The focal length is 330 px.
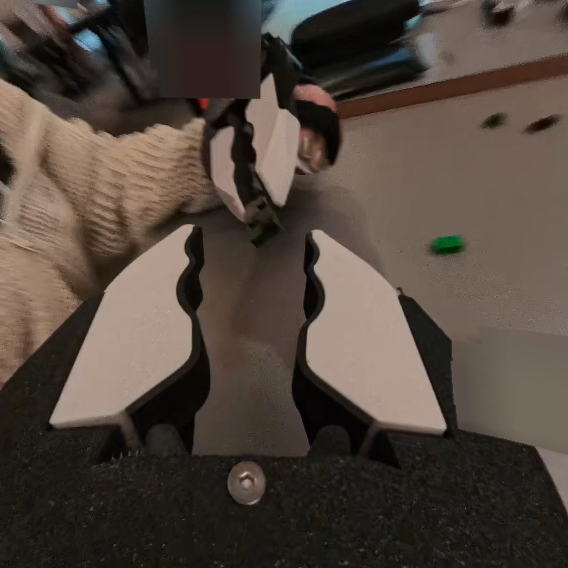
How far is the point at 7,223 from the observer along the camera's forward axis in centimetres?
25.6

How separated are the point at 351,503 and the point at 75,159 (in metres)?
0.419

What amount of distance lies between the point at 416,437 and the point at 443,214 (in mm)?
244

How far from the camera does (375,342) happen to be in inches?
3.23

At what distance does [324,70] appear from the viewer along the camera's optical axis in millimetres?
433

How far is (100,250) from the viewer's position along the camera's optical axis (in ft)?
1.323

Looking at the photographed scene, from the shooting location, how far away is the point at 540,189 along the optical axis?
0.855ft

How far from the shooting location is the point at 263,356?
0.789 ft

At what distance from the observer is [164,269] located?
97mm

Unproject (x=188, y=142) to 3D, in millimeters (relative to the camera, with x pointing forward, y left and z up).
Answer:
(323, 102, 150)

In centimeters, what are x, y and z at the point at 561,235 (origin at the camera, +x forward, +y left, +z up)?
(23.5, -17.9, 3.4)

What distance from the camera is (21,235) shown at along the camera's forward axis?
0.265m

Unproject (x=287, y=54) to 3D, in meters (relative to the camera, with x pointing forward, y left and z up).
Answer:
(0.195, -0.001, 0.145)

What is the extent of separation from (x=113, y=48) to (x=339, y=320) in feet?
12.078

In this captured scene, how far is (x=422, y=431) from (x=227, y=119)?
0.229 meters

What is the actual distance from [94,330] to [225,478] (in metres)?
0.048

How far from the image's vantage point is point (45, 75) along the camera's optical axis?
11.557 ft
